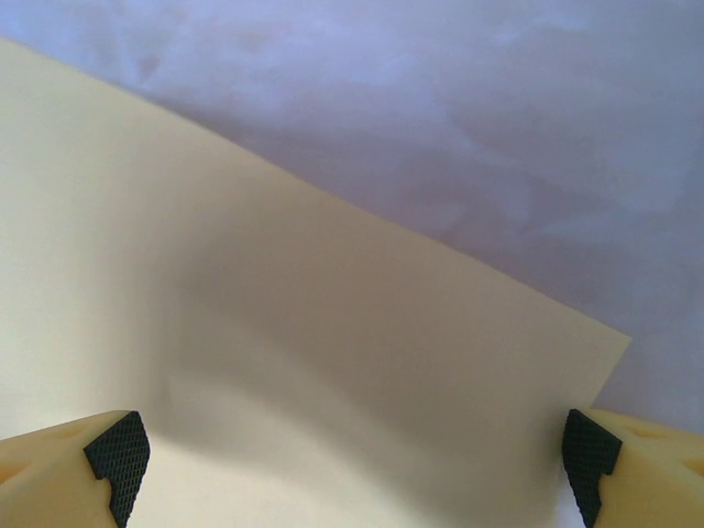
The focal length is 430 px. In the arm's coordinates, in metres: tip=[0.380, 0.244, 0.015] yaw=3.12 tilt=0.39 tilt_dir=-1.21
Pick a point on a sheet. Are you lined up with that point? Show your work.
Sheet: at (275, 363)
Going straight down, the gripper lands at: (358, 420)
Gap right in the picture ≈ -0.019 m
Gap up in the picture ≈ 0.014 m
Picture right, in the arm's axes = (cos(yaw), sin(yaw)) = (cos(3.12), sin(3.12)) = (-1.000, 0.022)
Picture up, in the arm's axes = (-sin(yaw), cos(yaw)) = (-0.022, -1.000)
Move = gap right × picture right + gap up × picture up = -0.019 × (-1.000, 0.022) + 0.014 × (-0.022, -1.000) = (0.019, -0.014) m
Goal = tip + move = (0.380, 0.244) + (0.019, -0.014) = (0.399, 0.230) m
Distance to move = √(0.019² + (-0.014)²) = 0.024 m
Lined up (within 0.02 m)? 0.024 ≥ 0.02, so no
